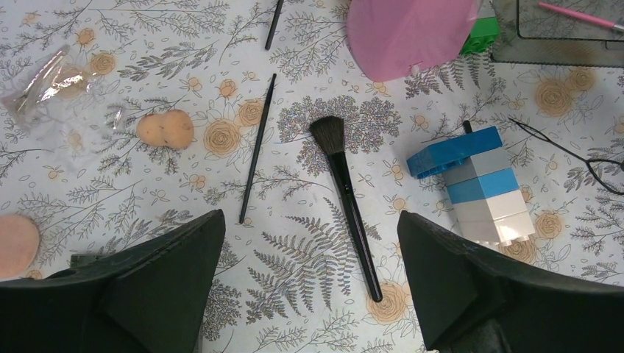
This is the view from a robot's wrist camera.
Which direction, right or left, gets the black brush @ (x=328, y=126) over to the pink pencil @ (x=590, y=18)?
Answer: right
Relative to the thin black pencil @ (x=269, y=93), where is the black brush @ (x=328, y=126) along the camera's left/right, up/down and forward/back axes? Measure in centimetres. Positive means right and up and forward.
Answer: 6.3, -3.9, -2.0
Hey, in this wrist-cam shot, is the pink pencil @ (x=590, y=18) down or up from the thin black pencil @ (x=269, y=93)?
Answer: up
